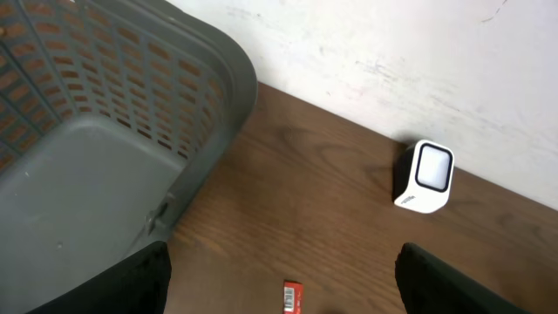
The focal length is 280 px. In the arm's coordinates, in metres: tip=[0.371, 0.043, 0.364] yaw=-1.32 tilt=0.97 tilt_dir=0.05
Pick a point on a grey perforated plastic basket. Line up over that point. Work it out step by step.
Grey perforated plastic basket: pixel (128, 84)
Going straight down, the gripper lands at: (206, 293)
Gap right in the picture: about -0.143 m
Gap up in the picture: about 0.247 m
Picture right, in the arm's axes = (cos(yaw), sin(yaw)) = (cos(-1.32), sin(-1.32)) = (0.248, -0.969)
Picture up, in the arm's axes = (-sin(yaw), cos(yaw)) = (0.969, 0.248)
Move = gap right * picture right + gap up * picture up = -0.143 * (0.248, -0.969) + 0.247 * (0.969, 0.248) = (0.204, 0.200) m
Target = tip + move = (0.371, 0.043) + (0.204, 0.200) = (0.575, 0.243) m
Length of the move = sqrt(0.204^2 + 0.200^2) = 0.286 m
Lined up before the move (within 0.02 m)? 0.286 >= 0.02, so no
